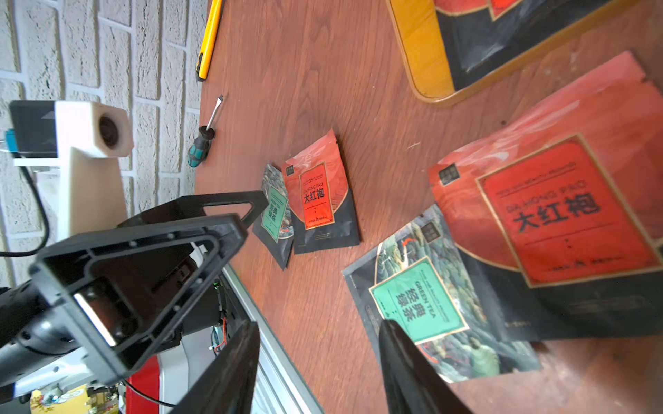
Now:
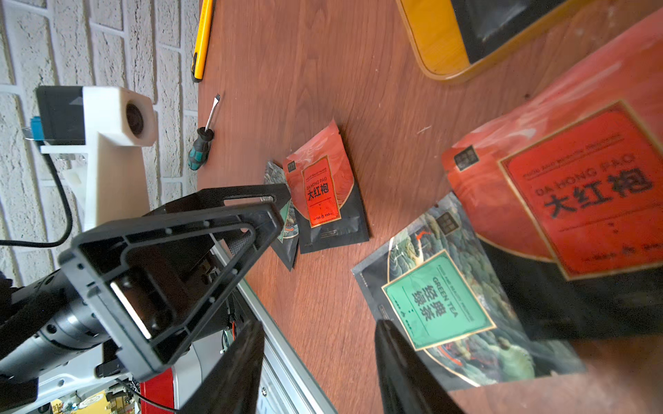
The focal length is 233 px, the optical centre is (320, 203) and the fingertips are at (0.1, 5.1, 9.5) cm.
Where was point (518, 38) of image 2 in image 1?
[497, 73]
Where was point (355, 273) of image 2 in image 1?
[345, 275]
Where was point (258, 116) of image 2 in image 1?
[260, 120]
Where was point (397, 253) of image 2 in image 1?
[385, 257]
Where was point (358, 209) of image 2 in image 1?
[351, 214]
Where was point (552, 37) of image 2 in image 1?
[525, 74]
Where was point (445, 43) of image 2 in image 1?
[435, 70]
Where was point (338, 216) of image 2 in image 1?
[332, 220]
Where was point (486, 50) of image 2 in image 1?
[469, 80]
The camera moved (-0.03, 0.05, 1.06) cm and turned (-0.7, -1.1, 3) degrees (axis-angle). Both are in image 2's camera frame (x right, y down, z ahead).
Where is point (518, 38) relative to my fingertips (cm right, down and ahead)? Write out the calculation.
In image 1: (497, 73)
Lens distortion: small
With the camera's turn undone = (497, 73) rotated by (0.7, 1.1, -3) degrees = (498, 58)
Parallax in x = 498 - 518 = -20 px
Pixels from centre = 498 - 320 = 178 px
Depth = (focal length * move right - pixels from centre * move ahead) / parallax = (233 * (-0.03) - 178 * 1.06) / (-20) = (-6.99 - 188.68) / (-20) = -195.67 / (-20) = 9.8 cm
Right of the camera ≈ 8.4 cm
Down from the camera ≈ -6.5 cm
From the fingertips = (right, down, depth) - fingertips = (8.4, -6.5, 9.8) - (0.1, 5.1, 9.5) = (8.3, -11.6, 0.3) cm
Between the fingers? no
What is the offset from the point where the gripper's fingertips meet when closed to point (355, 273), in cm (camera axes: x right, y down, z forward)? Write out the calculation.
In image 1: (345, 275)
Lens distortion: small
With the camera's turn undone = (345, 275) rotated by (0.7, 1.1, -3) degrees = (353, 271)
Parallax in x = 353 - 355 = -2 px, too small to triangulate
Depth by eye ≈ 17.5 cm
Right of the camera ≈ 2.7 cm
Down from the camera ≈ 4.9 cm
From the fingertips = (right, down, depth) - fingertips = (2.7, 4.9, 17.5) - (0.1, 5.1, 9.5) = (2.6, -0.2, 8.0) cm
Between the fingers? no
